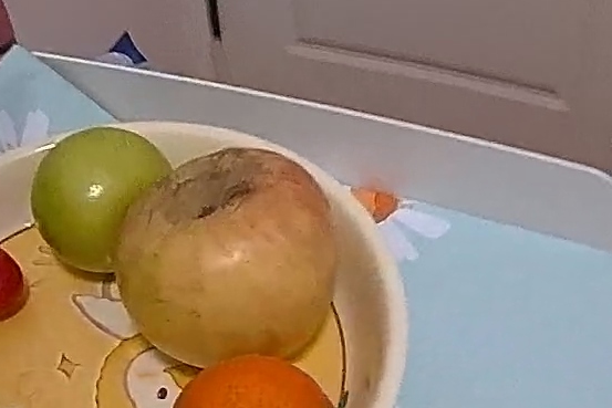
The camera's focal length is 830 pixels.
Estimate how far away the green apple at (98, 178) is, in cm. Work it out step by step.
Real size: about 5.0 cm
Endpoints: (55, 251), (126, 131)
Size in pixels = sqrt((126 - 55)^2 + (251 - 131)^2) = 139 px
Distance from the camera = focal length * real size / size in pixels = 830 * 5.0 / 139 = 29.9 cm
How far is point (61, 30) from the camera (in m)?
1.149
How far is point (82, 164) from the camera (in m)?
0.288
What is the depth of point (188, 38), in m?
1.462
